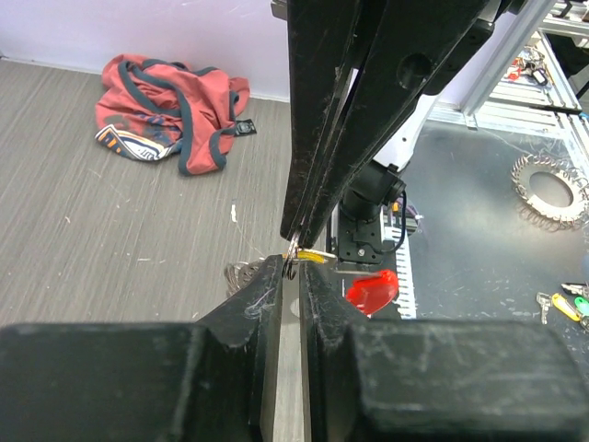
the depth at the surface at [500, 76]?
A) 52 in B) 27 in
=> B
Guess how far the surface at [433, 141] is from the lens.
A) 28 in B) 43 in
=> A
Is the surface at [202, 113] out past 20 in from the camera?
A) No B) Yes
=> B
From the surface at [202, 113], how far is the surface at [50, 188]?
A) 6 in B) 11 in C) 3 in
=> B
